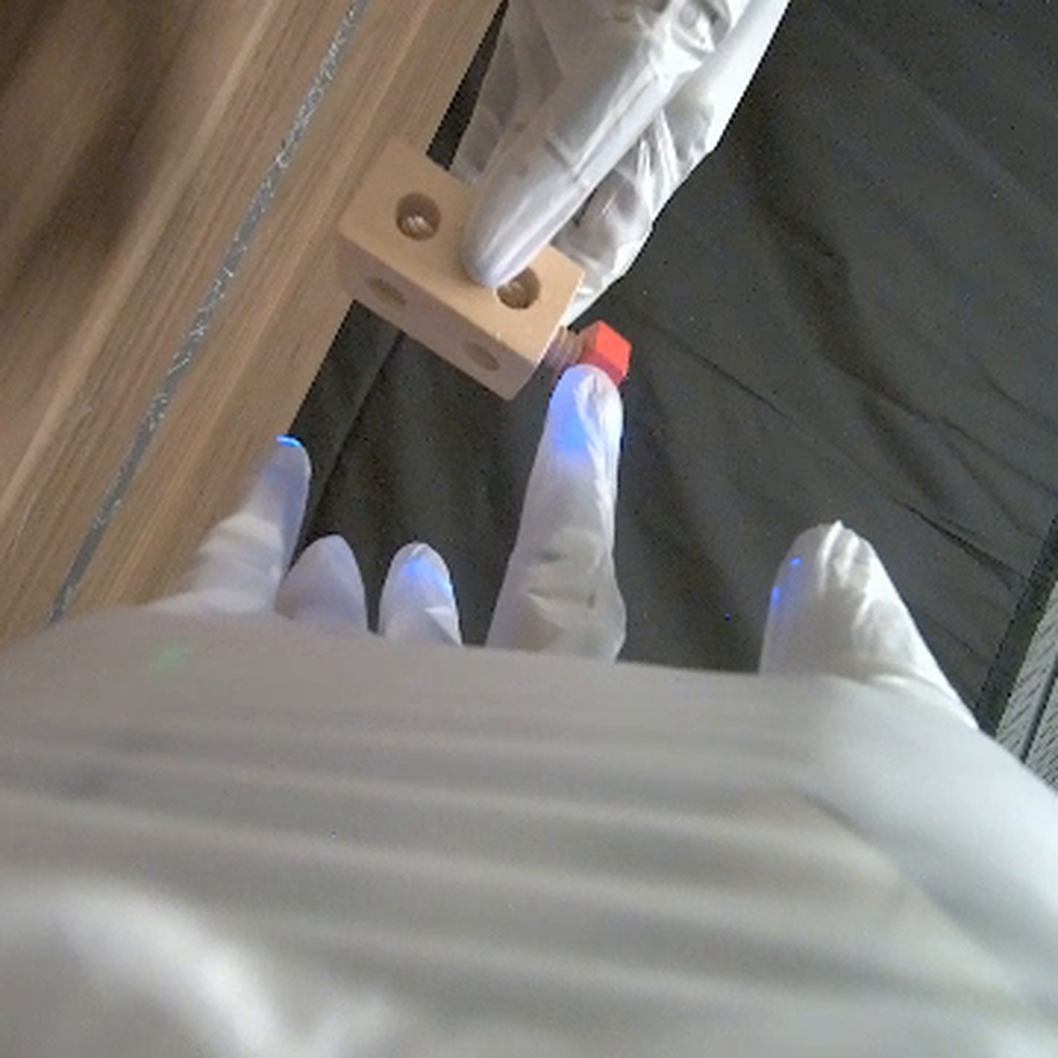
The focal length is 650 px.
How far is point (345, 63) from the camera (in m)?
0.40
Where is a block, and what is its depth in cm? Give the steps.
Position in the image: (448, 268)
Opposite edges: (351, 201), (554, 337)
Size in the image = sqrt((554 - 351)^2 + (337 - 201)^2) = 244 px
Physical size ≈ 5.8 cm
Distance from the camera = focal length * physical size / size in the image = 650 * 5.8 / 244 = 15.5 cm
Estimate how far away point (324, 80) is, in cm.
38.4
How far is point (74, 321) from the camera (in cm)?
27.2
